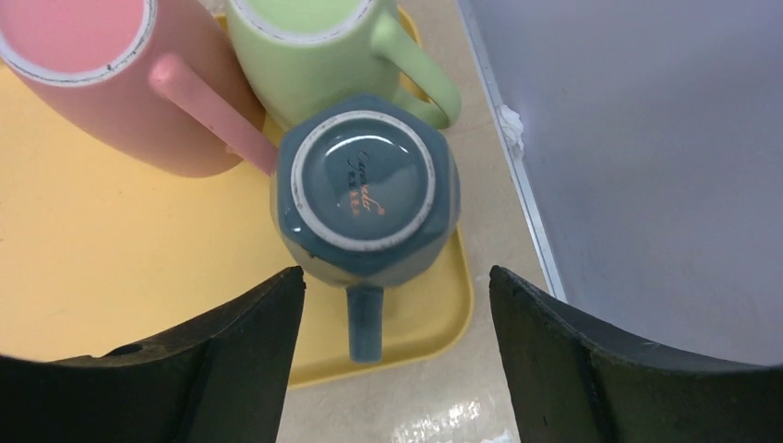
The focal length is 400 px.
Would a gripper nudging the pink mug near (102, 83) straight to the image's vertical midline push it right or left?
right

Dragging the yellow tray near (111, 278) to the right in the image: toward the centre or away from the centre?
toward the centre

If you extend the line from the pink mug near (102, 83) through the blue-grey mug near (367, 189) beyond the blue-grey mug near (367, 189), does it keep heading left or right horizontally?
right

